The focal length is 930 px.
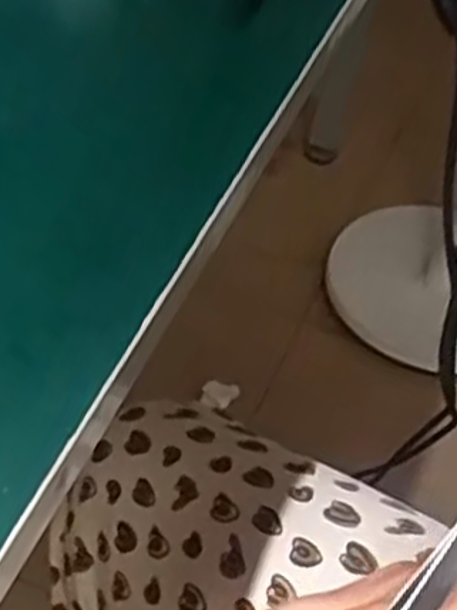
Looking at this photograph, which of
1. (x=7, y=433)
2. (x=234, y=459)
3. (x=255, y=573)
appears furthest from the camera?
(x=234, y=459)

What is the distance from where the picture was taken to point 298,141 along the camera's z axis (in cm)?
128.1

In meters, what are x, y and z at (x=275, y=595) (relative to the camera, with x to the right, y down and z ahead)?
(0.025, 0.151, 0.477)

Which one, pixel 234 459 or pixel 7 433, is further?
pixel 234 459

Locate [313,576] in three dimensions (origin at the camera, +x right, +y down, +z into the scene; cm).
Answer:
(4.4, 14.0, 47.5)

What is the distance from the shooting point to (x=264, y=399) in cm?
111.6

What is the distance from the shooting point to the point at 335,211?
140.9 cm

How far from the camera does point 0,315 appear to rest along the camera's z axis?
0.279m

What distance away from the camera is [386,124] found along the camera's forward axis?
1.234 metres

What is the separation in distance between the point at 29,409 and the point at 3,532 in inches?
1.54

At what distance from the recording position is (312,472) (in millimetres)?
534

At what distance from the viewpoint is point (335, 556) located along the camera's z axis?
0.482m

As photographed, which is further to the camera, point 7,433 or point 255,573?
point 255,573

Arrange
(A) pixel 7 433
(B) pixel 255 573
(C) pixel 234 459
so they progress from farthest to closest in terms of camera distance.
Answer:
1. (C) pixel 234 459
2. (B) pixel 255 573
3. (A) pixel 7 433

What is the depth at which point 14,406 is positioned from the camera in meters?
0.258

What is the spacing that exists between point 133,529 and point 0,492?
0.299 metres

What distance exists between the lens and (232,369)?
3.618ft

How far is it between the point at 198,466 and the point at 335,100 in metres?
0.755

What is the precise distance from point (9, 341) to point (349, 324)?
0.918 m

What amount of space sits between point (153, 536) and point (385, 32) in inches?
27.65

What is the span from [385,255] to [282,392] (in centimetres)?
21.5

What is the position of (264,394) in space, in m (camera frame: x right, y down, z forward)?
(0.042, 0.107, 1.114)
